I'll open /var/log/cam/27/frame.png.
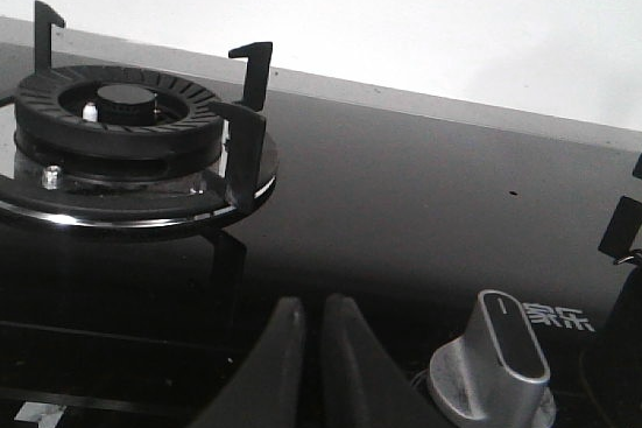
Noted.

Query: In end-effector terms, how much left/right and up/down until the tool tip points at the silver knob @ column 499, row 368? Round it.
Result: Right: 0.06 m, down: 0.04 m
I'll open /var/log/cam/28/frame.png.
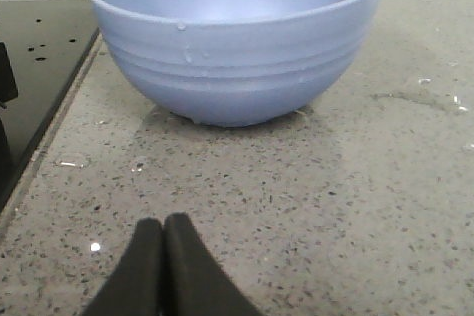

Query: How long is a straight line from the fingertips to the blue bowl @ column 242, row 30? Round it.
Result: 0.10 m
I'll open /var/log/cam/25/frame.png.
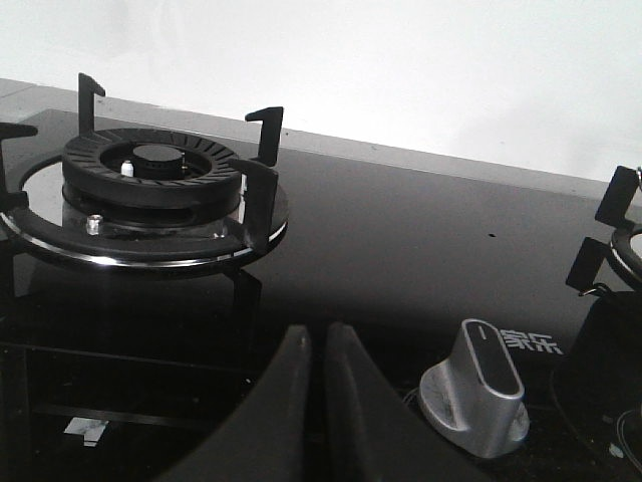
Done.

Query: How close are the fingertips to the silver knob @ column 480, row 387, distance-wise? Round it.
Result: 0.09 m
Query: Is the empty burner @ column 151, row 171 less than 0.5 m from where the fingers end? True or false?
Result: True
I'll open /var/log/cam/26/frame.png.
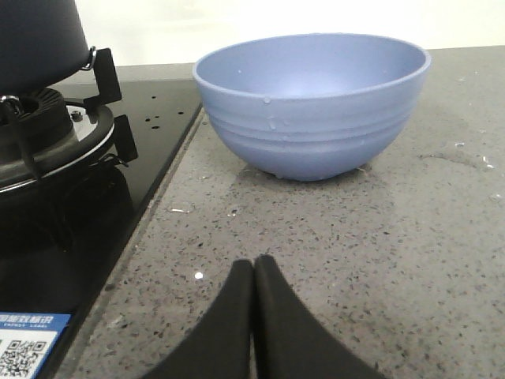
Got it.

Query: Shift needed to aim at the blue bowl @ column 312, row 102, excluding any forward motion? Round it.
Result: Right: 0.03 m, up: 0.04 m
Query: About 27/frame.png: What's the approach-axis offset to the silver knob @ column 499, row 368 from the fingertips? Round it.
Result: 0.05 m
